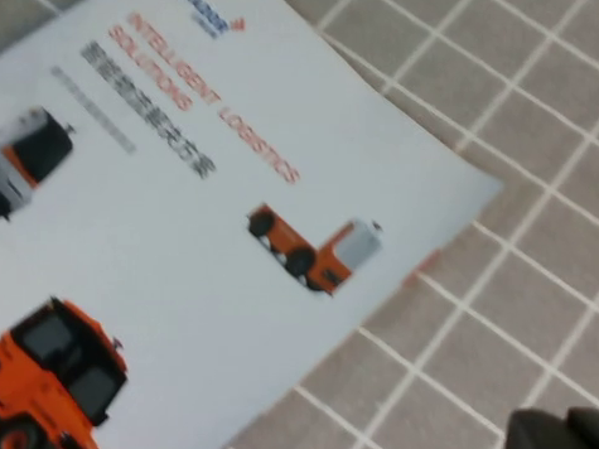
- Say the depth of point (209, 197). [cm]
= 35.0
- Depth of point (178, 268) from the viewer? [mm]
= 336
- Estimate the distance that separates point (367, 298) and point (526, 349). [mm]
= 75
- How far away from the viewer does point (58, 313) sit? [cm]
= 32.0
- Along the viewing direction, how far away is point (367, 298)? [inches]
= 13.6
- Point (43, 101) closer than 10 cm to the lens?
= no
